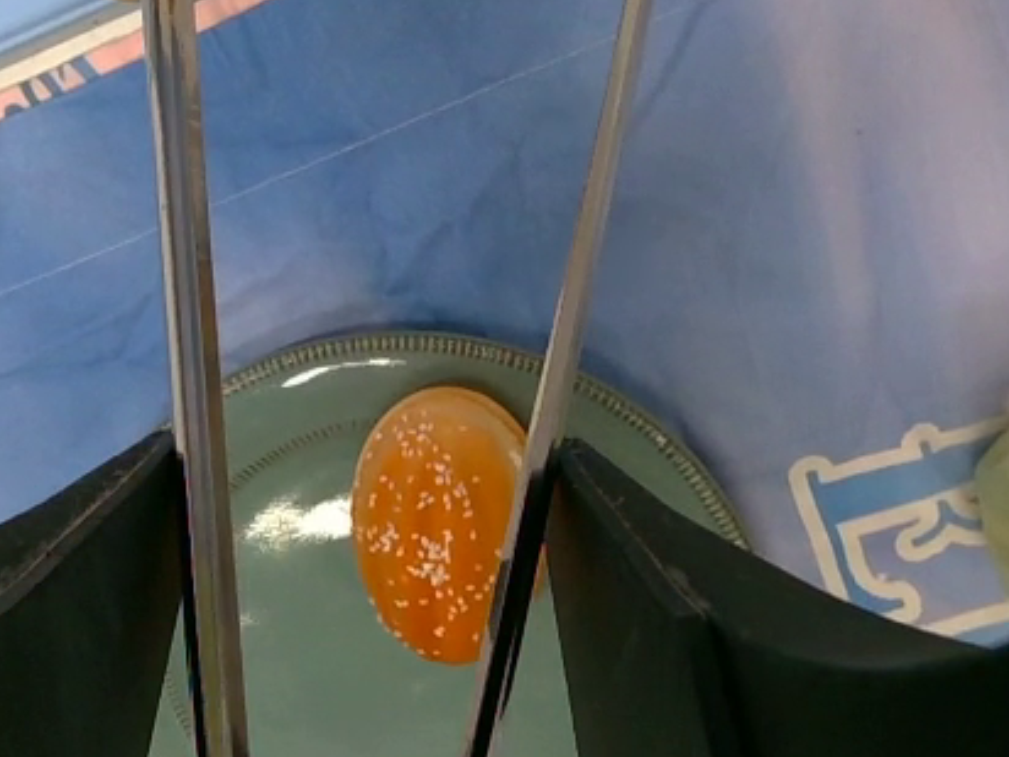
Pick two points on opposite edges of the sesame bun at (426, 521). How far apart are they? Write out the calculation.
Physical span ≈ 7.3 cm
Edges: (400, 640), (457, 387)
Span in pixels = √((457 − 400)² + (640 − 387)²) = 259 px
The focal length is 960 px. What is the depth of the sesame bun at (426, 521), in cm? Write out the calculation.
Distance = focal length × physical span / span in pixels = 960 × 7.3 / 259 = 27.1 cm
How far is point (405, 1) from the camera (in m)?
0.269
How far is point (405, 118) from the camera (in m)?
0.276
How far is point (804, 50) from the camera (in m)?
0.260
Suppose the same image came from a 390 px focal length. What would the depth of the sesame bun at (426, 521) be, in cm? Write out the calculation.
Distance = focal length × physical span / span in pixels = 390 × 7.3 / 259 = 11.0 cm
